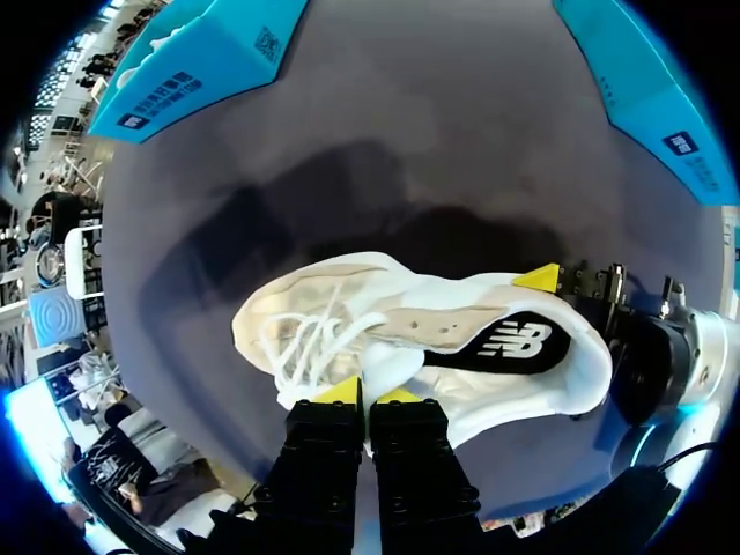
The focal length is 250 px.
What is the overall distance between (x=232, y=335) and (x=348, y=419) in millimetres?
237

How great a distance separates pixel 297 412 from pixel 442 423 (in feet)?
0.18

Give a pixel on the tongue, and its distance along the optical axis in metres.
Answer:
[382, 362], 0.108 metres

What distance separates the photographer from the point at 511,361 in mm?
161

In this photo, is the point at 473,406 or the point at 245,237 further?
the point at 245,237

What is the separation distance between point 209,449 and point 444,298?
1.725ft

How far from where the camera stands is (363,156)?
19.8 cm

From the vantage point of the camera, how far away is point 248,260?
23.6cm

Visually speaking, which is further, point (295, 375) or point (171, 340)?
point (171, 340)

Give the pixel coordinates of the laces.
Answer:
[303, 348]

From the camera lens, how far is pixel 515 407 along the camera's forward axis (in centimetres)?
12.6

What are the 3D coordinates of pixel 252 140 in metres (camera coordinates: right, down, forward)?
(-0.127, -0.157, 0.215)

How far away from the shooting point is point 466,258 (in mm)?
195

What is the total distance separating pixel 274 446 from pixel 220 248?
11.09 inches

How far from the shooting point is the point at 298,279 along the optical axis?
16.8 cm

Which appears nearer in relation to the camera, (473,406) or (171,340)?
(473,406)

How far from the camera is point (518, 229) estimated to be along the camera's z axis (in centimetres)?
18.1

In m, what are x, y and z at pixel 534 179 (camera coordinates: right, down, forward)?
(0.151, -0.093, 0.170)

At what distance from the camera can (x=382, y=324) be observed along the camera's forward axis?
11.1cm
